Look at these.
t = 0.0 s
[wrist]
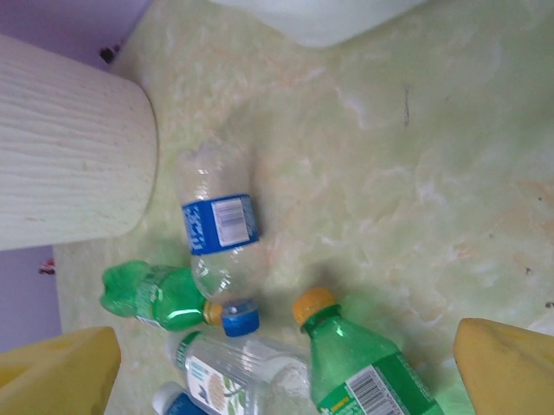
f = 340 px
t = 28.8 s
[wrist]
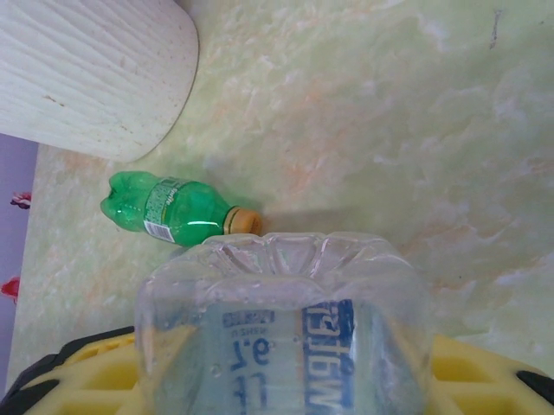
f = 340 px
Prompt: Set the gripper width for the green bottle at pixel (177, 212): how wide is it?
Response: The green bottle at pixel (177, 212) measures 5.6cm across.

